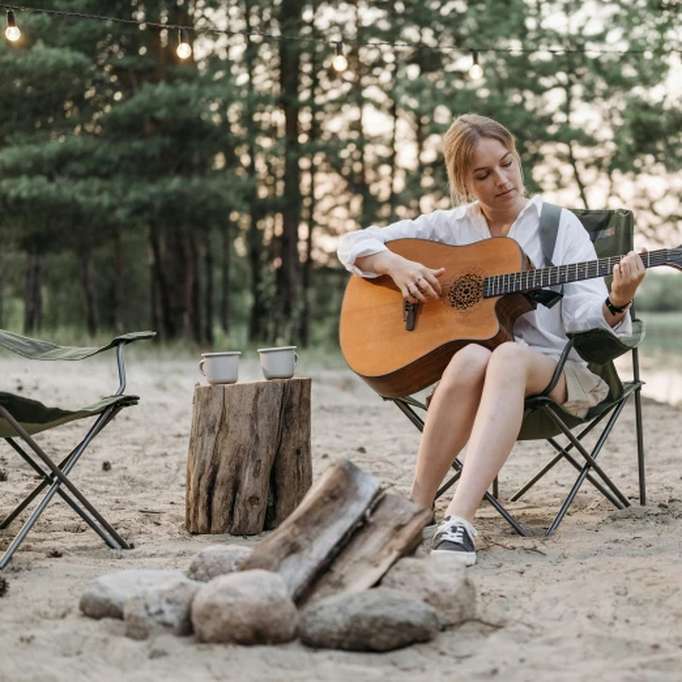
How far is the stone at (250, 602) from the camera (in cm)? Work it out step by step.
Opposite edges: (190, 608), (296, 608)
Actual size ≈ 20.0 cm
Size in pixels = 296 - 190 = 106 px
Focal length ≈ 1000 px
Depth = focal length · actual size / size in pixels = 1000 · 20.0 / 106 = 188.7 cm
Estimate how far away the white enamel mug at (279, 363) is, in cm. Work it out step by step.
Opposite edges: (260, 363), (296, 363)
Actual size ≈ 11.5 cm
Size in pixels = 296 - 260 = 36 px
Depth = focal length · actual size / size in pixels = 1000 · 11.5 / 36 = 319.4 cm
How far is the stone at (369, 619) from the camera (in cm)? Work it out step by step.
Opposite edges: (299, 619), (439, 619)
Actual size ≈ 26.5 cm
Size in pixels = 439 - 299 = 140 px
Depth = focal length · actual size / size in pixels = 1000 · 26.5 / 140 = 189.3 cm
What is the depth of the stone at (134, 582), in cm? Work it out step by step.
Opposite edges: (78, 605), (186, 577)
Actual size ≈ 22.8 cm
Size in pixels = √((186 - 78)² + (605 - 577)²) = 112 px
Depth = focal length · actual size / size in pixels = 1000 · 22.8 / 112 = 203.6 cm
